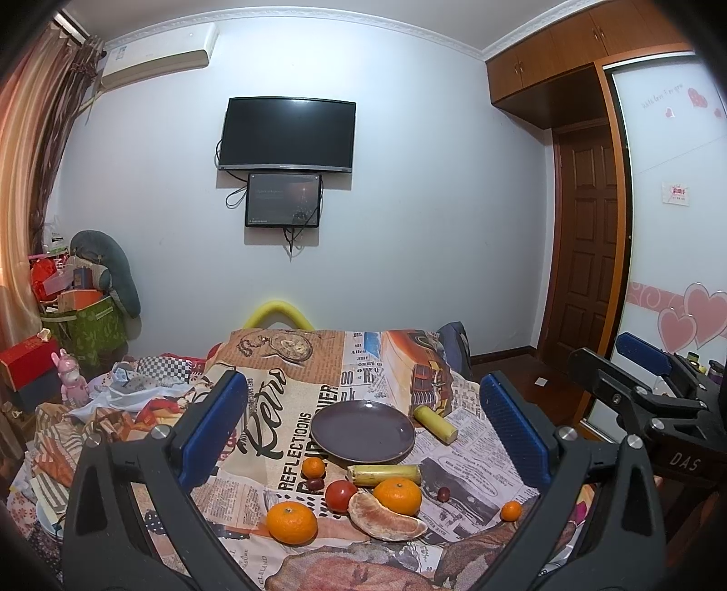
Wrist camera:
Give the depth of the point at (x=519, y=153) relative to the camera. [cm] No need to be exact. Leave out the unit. 176
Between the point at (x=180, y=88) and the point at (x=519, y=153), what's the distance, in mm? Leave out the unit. 2435
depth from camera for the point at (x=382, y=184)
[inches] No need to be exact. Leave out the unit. 61
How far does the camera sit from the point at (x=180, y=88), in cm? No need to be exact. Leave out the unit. 106
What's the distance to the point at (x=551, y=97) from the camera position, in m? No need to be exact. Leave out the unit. 1.21
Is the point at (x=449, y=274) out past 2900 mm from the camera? No.
